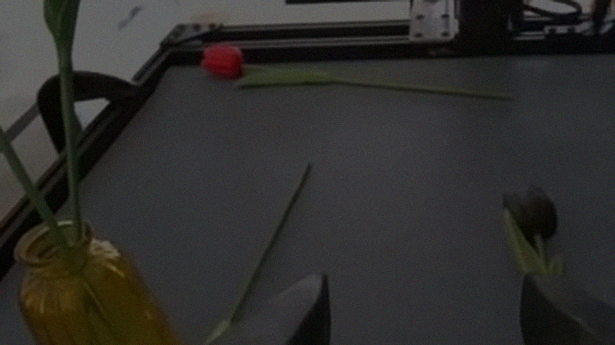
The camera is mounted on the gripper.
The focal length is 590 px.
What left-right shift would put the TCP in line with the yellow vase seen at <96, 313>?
14.4 cm left.
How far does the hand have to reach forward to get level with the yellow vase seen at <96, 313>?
Close to 15.1 cm.
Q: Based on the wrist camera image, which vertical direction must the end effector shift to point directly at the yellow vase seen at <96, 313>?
Go down.
